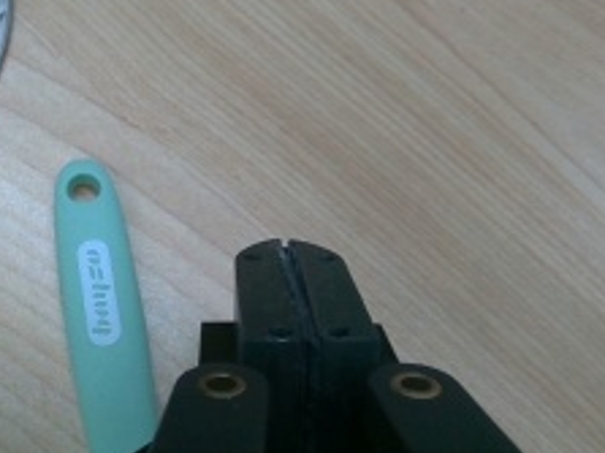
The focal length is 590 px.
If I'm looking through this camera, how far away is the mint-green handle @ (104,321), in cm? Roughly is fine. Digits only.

13

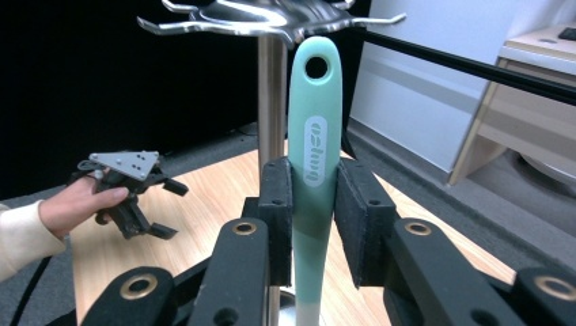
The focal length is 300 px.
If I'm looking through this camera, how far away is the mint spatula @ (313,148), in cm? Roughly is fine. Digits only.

10

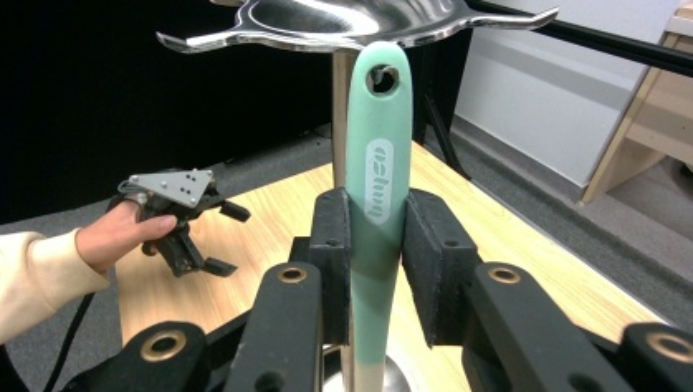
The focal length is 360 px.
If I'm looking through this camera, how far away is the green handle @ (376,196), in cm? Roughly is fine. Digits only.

10

